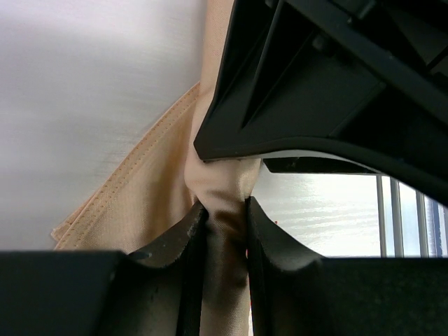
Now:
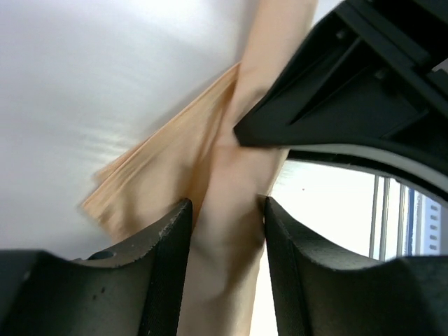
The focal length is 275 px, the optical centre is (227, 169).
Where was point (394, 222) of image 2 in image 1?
[412, 224]
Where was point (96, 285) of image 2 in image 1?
on the gripper
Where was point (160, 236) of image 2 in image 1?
on the gripper
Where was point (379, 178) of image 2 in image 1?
[383, 177]
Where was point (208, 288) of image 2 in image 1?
out of view
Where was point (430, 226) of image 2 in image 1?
out of view
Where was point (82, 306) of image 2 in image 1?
on the gripper
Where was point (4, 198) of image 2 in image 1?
out of view
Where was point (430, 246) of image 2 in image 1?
out of view
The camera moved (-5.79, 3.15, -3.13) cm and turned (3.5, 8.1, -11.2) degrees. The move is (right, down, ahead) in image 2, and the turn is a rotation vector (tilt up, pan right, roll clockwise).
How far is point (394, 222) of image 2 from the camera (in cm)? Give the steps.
Match in image 1: (412, 224)
Lens distortion: small
Without the rotation = (412, 224) rotated by (-3.5, -8.1, 11.2) degrees = (348, 266)
Parallax in x = 348 - 394 = -46 px
Pixels from centre = 348 - 227 = 121 px
Depth = (focal length · move right - pixels from centre · move ahead) / parallax = (275 · (-5.79) - 121 · (-3.13)) / (-46) = (-1592.25 - (-378.73)) / (-46) = -1213.52 / (-46) = 26.4 cm
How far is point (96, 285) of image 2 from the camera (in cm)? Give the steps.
Match in image 1: it moves with the camera, so can't triangulate
Depth by eye ≈ 4.6 cm
